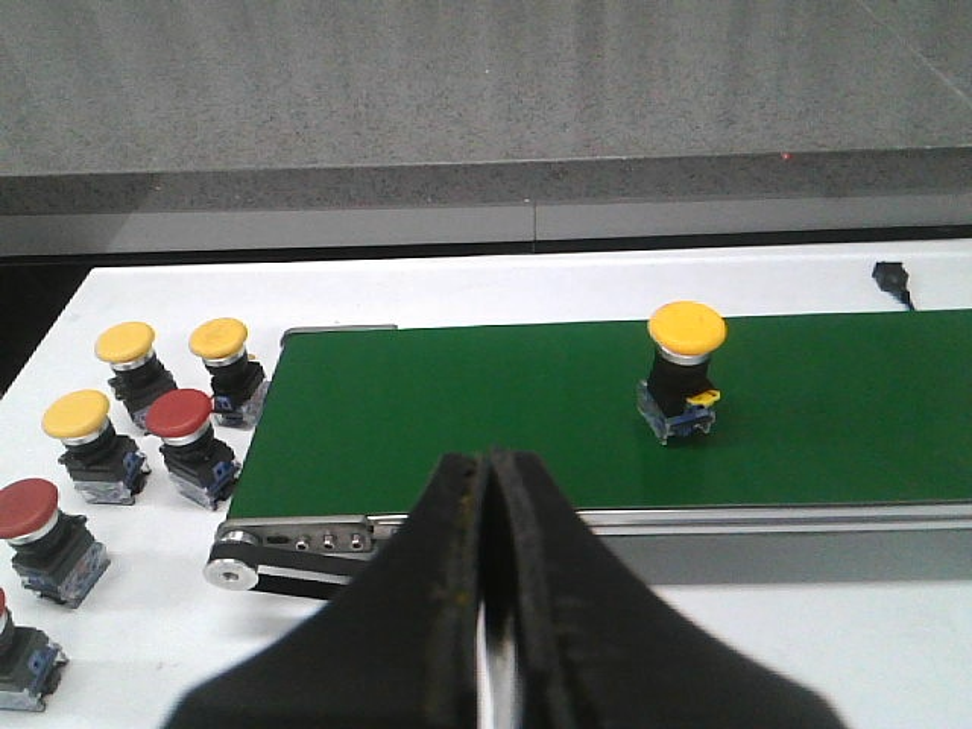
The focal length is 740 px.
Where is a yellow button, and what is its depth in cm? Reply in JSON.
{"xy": [687, 327], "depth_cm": 37.9}
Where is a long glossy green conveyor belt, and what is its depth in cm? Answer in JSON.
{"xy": [845, 409], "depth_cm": 42.7}
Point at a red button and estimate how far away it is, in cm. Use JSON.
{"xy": [28, 501], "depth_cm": 40.2}
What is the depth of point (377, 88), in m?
0.737
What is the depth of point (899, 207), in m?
0.644
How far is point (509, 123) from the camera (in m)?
0.668
